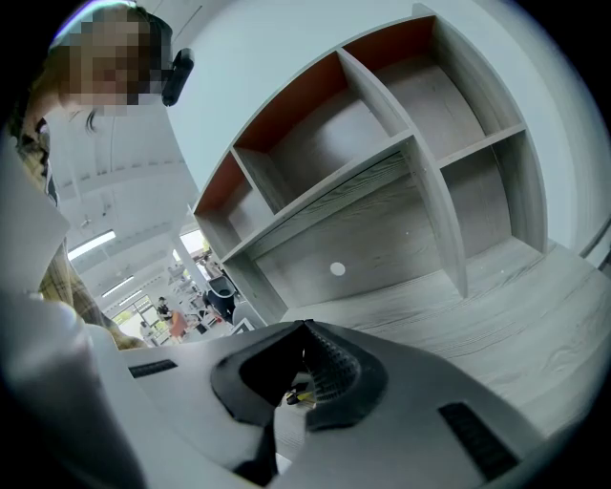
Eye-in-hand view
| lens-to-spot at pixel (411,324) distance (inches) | 9.7 |
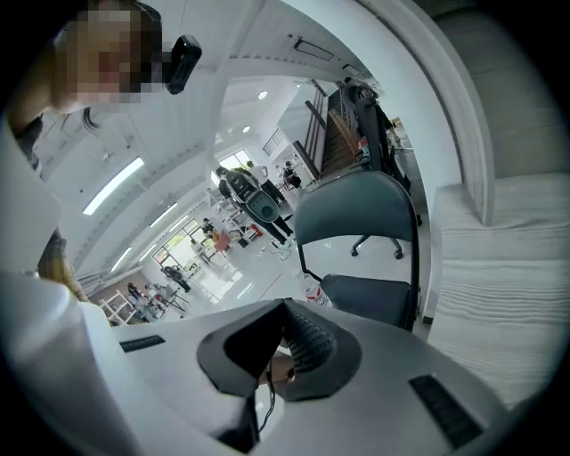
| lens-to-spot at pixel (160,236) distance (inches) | 121.9 |
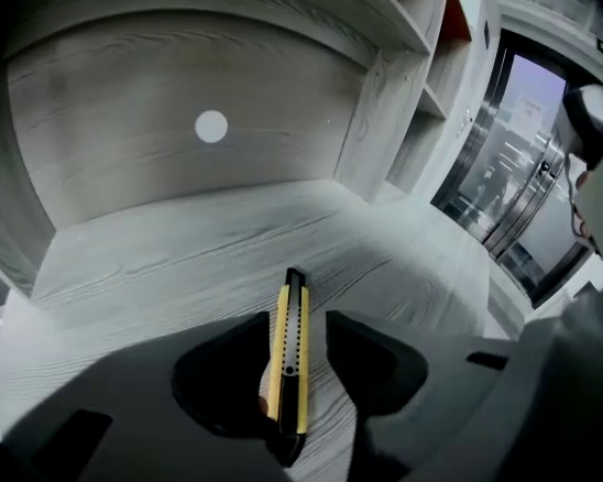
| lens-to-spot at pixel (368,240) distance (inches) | 10.2 |
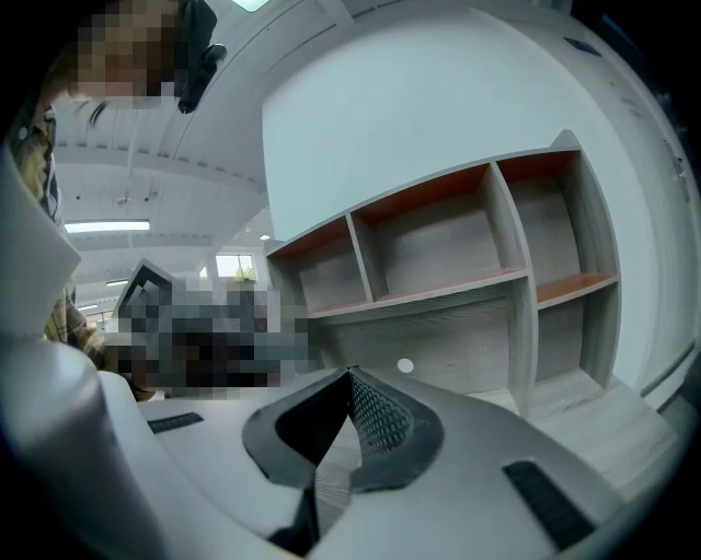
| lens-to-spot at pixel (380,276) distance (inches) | 16.5 |
